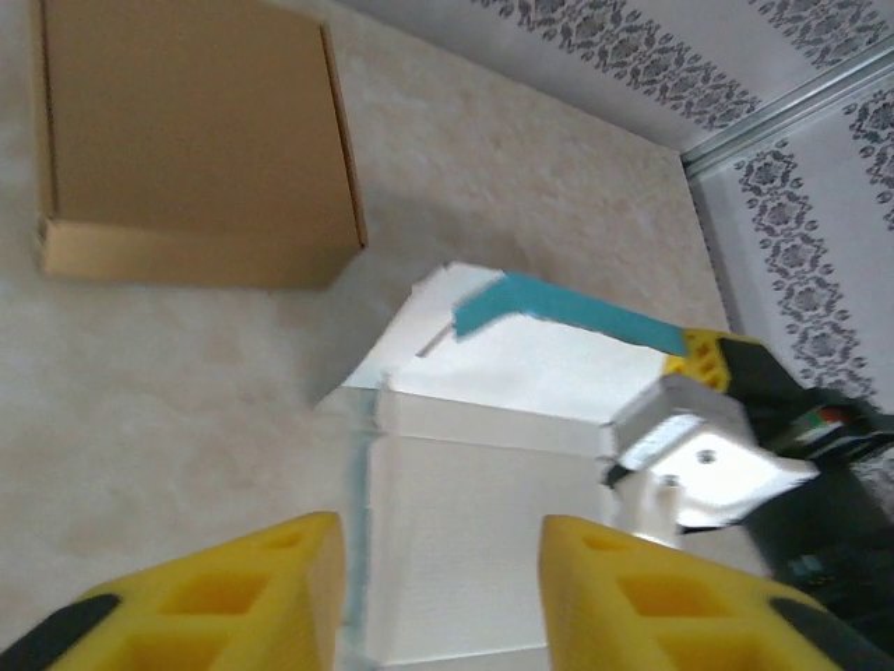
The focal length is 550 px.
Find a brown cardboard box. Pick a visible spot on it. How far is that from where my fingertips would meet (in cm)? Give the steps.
Where the fingertips would meet: pixel (442, 540), depth ≈ 9.4 cm
Brown cardboard box: pixel (197, 167), depth ≈ 26.1 cm
Ahead = object depth − fingertip depth = 26.1 − 9.4 = 16.7 cm
Right of the fingertips ≈ -11.6 cm
Down from the fingertips ≈ -11.7 cm
Straight-line distance = √(ahead² + right² + down²) = √(16.7² + (-11.6)² + (-11.7)²) = 23.5 cm
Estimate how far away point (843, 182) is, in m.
0.663
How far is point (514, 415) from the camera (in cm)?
41.4
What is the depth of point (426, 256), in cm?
40.7
